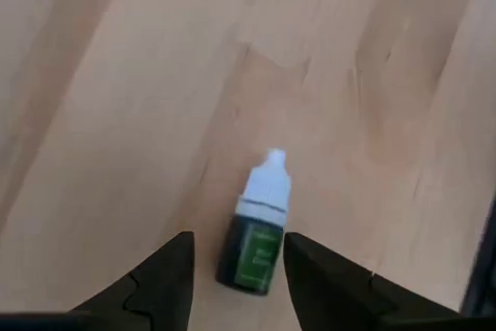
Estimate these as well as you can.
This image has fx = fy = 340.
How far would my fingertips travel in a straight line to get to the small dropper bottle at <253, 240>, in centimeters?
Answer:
About 0.6cm straight-line.
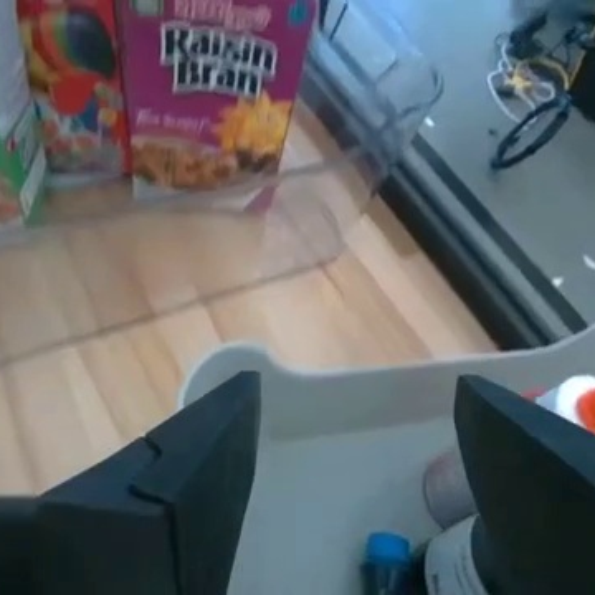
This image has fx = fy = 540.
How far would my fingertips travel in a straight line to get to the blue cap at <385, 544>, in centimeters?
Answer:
About 11.7cm straight-line.
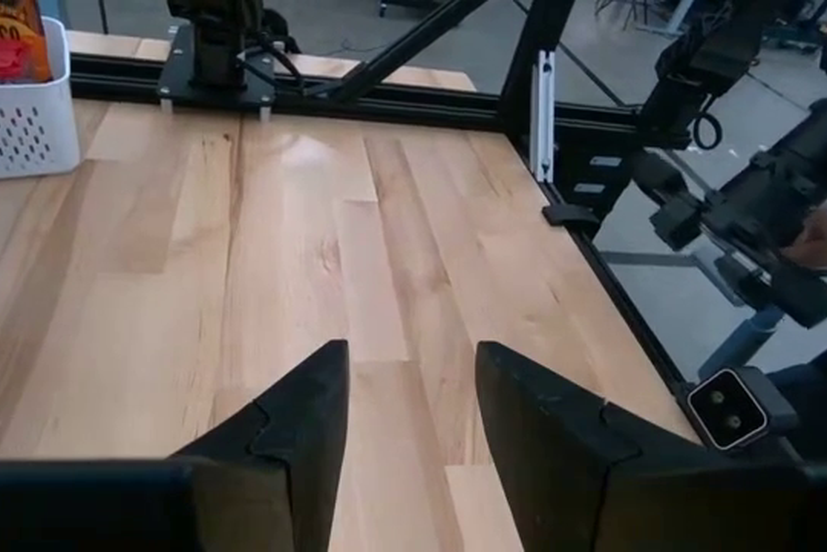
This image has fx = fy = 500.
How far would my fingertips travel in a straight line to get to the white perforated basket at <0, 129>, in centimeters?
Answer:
About 43.6cm straight-line.
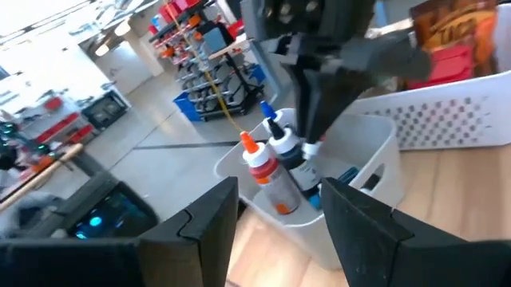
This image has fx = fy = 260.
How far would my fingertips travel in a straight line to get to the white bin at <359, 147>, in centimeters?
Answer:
About 22.6cm straight-line.
